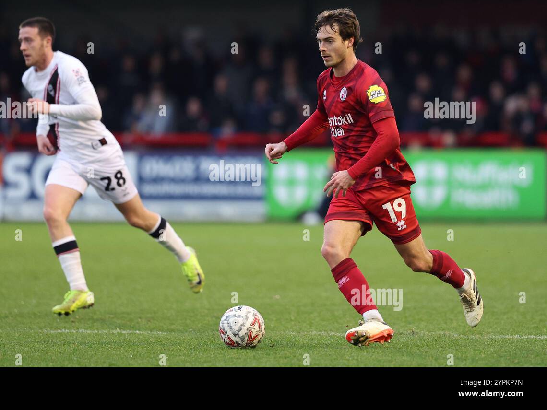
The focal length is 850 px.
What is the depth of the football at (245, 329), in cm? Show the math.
Edge pixels: (218, 326), (265, 326)
Real size ≈ 29.8 cm
Apparent size = 265 - 218 = 47 px
Distance = focal length * real size / apparent size = 850 * 29.8 / 47 = 538.9 cm
